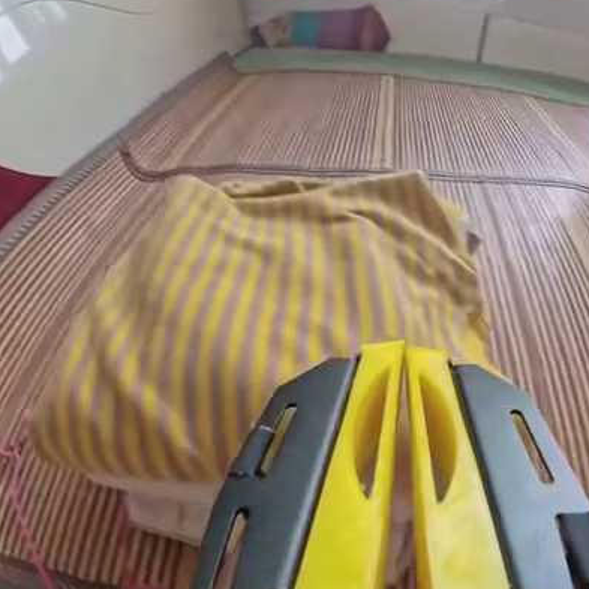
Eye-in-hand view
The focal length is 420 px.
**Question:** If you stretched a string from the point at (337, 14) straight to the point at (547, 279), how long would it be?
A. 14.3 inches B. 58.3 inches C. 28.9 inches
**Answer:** B. 58.3 inches

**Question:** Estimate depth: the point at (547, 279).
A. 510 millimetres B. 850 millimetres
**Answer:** A. 510 millimetres

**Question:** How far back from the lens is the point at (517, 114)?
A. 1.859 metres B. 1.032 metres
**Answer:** B. 1.032 metres

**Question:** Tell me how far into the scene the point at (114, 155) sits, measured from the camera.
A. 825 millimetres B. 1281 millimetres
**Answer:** A. 825 millimetres

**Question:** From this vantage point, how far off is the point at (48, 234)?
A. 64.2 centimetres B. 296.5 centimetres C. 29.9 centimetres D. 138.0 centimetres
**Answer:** A. 64.2 centimetres

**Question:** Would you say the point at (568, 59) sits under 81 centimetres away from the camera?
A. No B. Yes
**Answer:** A. No

